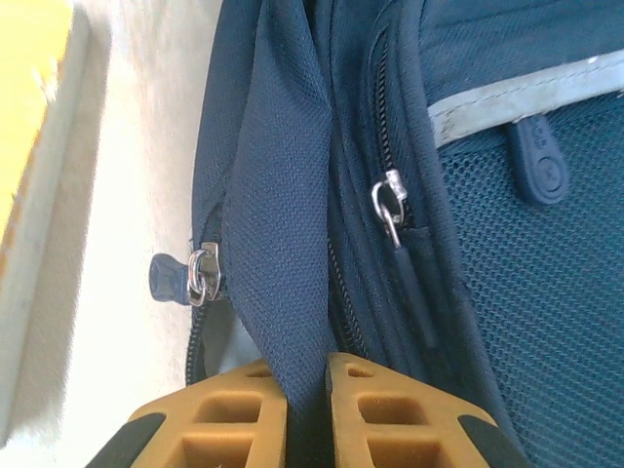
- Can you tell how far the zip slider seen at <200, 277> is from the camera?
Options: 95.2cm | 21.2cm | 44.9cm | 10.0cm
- 10.0cm
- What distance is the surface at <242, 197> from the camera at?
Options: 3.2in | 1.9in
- 3.2in
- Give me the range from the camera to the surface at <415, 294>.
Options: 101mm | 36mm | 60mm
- 101mm
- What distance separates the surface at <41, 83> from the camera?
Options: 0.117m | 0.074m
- 0.117m
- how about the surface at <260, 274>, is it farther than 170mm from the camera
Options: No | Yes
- No
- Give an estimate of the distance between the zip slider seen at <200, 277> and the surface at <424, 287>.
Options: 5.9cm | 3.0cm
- 5.9cm
